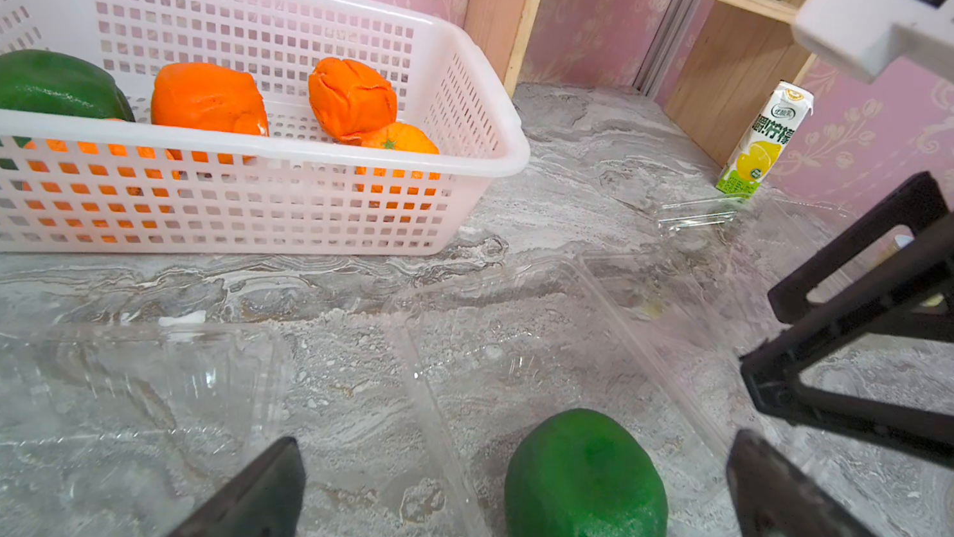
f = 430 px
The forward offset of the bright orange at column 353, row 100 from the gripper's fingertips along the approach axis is 305 mm.
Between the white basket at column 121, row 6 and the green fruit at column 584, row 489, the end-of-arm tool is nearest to the green fruit.
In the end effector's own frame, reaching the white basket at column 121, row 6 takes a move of 315 mm left, 66 mm up and 312 mm forward.
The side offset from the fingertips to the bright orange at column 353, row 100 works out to 140 mm left.
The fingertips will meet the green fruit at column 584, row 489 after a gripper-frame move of 27 mm right, 88 mm down and 47 mm forward.
